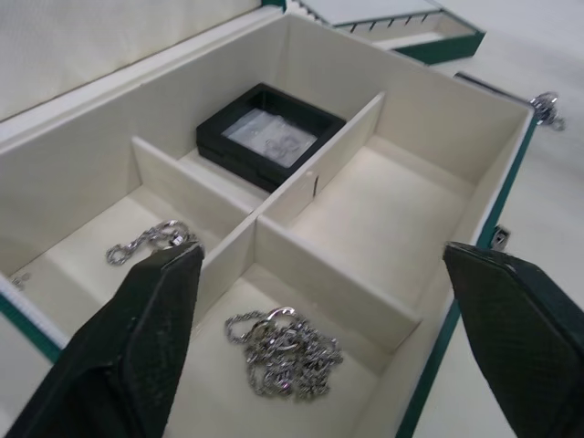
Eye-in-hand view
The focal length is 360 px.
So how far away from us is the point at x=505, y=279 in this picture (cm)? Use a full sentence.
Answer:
The point at x=505, y=279 appears at a camera distance of 7.3 cm.
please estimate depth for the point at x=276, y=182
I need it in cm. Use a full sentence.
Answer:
Looking through the camera, the point at x=276, y=182 is about 19.8 cm away.
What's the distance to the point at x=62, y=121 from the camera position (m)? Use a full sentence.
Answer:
From the lens, the point at x=62, y=121 is about 0.144 m away.
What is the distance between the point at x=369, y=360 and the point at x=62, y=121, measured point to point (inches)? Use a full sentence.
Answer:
The distance of the point at x=369, y=360 from the point at x=62, y=121 is about 6.3 in.
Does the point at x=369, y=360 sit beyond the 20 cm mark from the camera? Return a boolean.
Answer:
False
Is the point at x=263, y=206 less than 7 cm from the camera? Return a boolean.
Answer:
False
